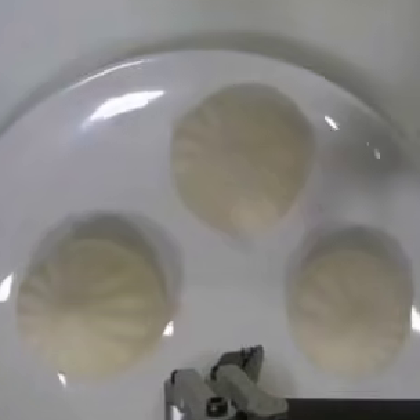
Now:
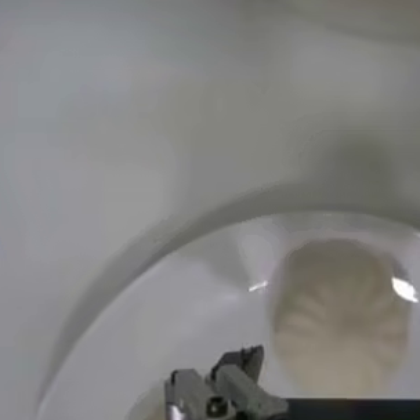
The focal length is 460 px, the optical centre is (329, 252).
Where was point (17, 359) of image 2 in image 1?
out of view
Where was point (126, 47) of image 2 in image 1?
out of view
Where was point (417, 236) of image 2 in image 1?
[320, 83]
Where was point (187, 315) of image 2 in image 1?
[95, 151]
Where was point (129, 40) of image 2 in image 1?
out of view
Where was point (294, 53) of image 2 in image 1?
out of view
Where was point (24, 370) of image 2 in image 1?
out of view
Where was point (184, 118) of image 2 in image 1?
out of view
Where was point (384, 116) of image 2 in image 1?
out of view
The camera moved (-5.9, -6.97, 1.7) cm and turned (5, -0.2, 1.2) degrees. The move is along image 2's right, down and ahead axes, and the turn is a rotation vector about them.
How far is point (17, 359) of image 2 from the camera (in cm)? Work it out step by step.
Same point in image 1: out of view, so can't triangulate
Estimated depth ≈ 25.7 cm
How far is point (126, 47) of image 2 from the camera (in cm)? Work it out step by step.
Same point in image 1: out of view, so can't triangulate
Estimated depth ≈ 27.1 cm
